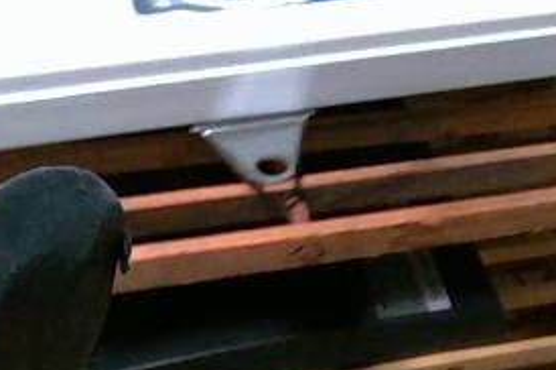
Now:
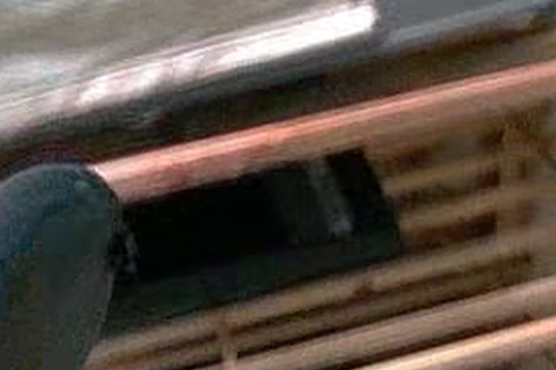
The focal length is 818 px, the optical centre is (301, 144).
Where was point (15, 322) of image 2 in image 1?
on the gripper
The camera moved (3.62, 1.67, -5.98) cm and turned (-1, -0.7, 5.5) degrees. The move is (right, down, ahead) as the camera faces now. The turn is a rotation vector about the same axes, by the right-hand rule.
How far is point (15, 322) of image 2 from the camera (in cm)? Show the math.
Match in image 1: it moves with the camera, so can't triangulate
Estimated depth ≈ 7.3 cm
